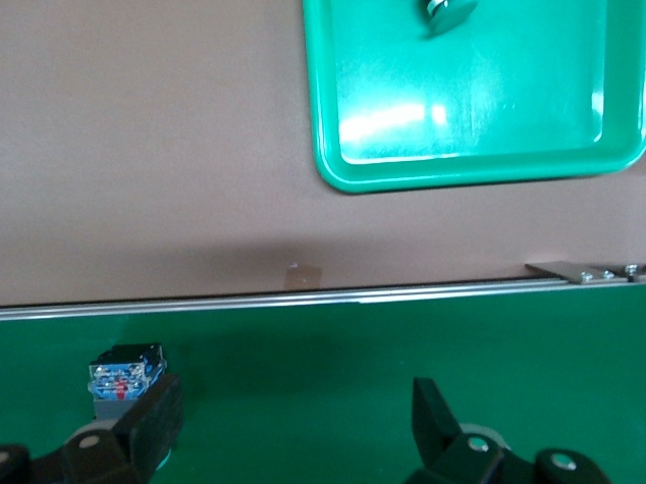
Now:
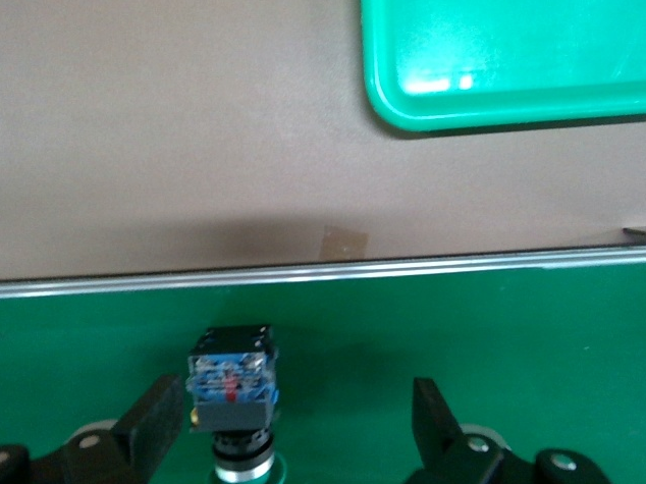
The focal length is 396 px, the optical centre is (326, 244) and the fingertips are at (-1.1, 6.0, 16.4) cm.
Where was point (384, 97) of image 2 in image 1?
[329, 168]
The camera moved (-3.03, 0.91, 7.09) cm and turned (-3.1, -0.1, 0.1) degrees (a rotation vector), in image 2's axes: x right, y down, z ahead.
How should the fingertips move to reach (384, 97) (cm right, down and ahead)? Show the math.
In image 1: (329, 168)
Lens distortion: small
With the camera's turn undone = (329, 168) rotated by (3.1, 0.1, -0.1) degrees = (330, 146)
Shift in x = 330 − 384 = -54 px
Pixels from centre = 330 − 326 = 4 px
Depth = (focal length × move right − pixels from centre × move ahead) / shift = (396 × (-3.03) − 4 × 7.09) / (-54) = (-1199.88 − 28.36) / (-54) = -1228.24 / (-54) = 22.7 cm
Right of the camera = (x − centre x) × depth / focal length = (384 − 326) × 22.7 / 396 = 3.3 cm
Down from the camera = (y − centre y) × depth / focal length = (97 − 244) × 22.7 / 396 = -8.4 cm
Offset = (right, down, depth) − fingertips = (3.3, -8.4, 22.7) − (-1.1, 6.0, 16.4) = (4.4, -14.4, 6.3) cm
If I closed now, would that point be between the fingertips? no
